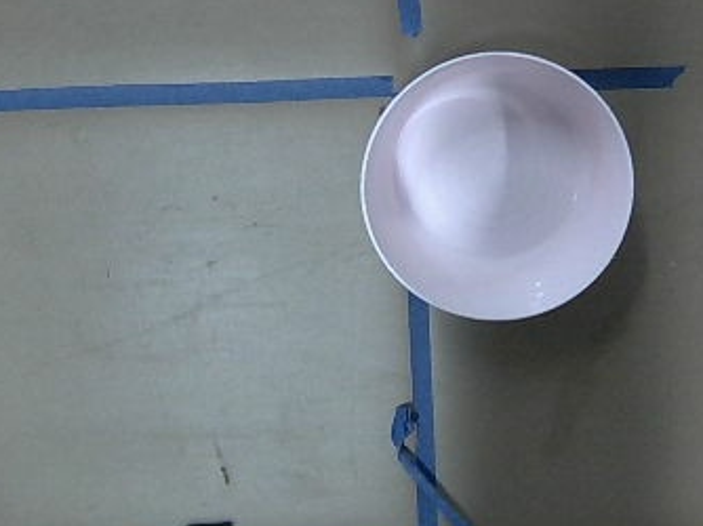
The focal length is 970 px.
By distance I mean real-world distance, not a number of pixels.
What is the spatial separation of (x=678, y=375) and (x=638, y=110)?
13.6 centimetres

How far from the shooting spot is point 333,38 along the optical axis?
1.478 feet

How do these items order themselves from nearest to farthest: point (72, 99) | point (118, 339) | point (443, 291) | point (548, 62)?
point (548, 62), point (443, 291), point (72, 99), point (118, 339)

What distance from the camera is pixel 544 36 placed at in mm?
441

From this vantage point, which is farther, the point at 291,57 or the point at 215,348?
the point at 215,348

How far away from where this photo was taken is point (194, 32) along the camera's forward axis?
0.455m

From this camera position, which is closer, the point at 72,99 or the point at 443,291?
the point at 443,291

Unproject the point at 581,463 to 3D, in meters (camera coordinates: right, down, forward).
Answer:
(0.118, 0.103, 0.498)

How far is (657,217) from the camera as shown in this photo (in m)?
0.460

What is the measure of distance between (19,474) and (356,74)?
0.870ft

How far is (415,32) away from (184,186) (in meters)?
0.133

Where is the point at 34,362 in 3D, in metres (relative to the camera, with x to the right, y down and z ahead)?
(-0.154, 0.048, 0.507)

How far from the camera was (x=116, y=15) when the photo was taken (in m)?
0.456

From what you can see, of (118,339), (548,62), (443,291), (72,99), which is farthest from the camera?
(118,339)

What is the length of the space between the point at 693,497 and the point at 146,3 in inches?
14.36

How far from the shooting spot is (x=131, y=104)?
1.531ft

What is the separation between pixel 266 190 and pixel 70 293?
4.29 inches

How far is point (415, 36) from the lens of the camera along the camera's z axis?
0.447m

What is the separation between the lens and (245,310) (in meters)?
0.490

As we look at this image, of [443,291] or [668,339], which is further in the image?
[668,339]

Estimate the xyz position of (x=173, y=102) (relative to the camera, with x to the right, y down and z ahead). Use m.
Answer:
(-0.083, -0.076, 0.464)

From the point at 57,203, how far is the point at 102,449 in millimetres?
127

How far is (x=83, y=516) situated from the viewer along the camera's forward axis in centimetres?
52.8
